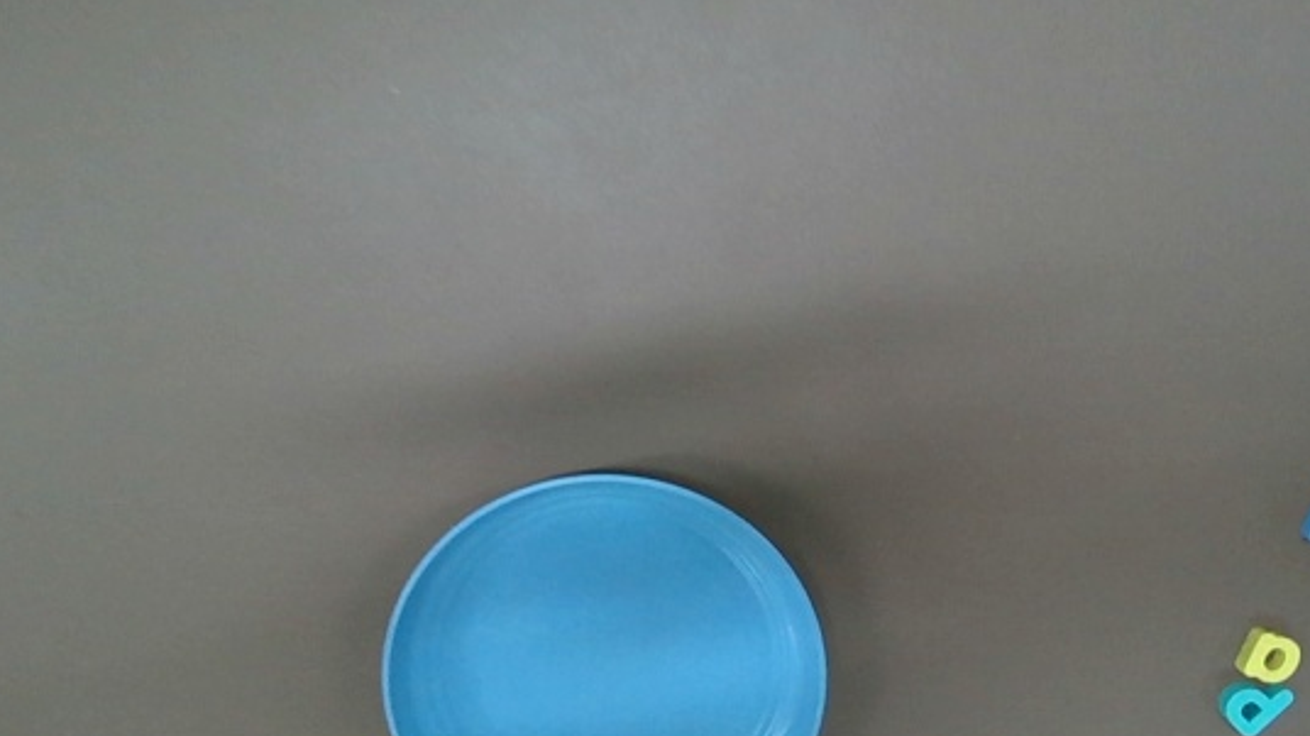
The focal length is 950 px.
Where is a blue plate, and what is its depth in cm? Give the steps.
Position in the image: (607, 663)
Edges: (384, 677), (824, 677)
Size in the image = 824 - 384 = 440 px
True size ≈ 19.6 cm
Depth = focal length * true size / size in the image = 950 * 19.6 / 440 = 42.3 cm
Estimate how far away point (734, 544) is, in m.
0.424
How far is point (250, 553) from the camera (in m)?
0.428
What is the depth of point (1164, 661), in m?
0.458
